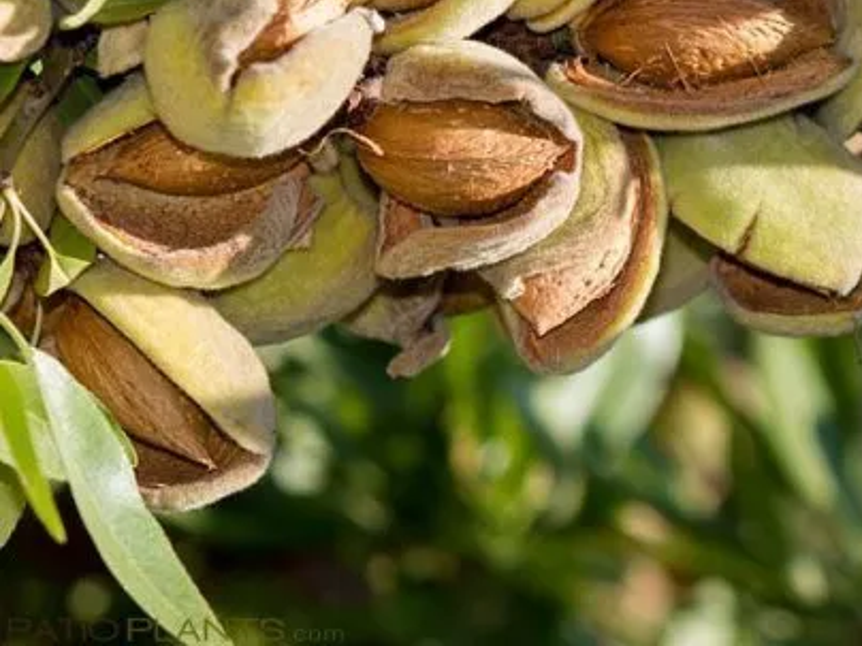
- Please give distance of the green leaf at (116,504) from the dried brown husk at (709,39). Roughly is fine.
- 102mm
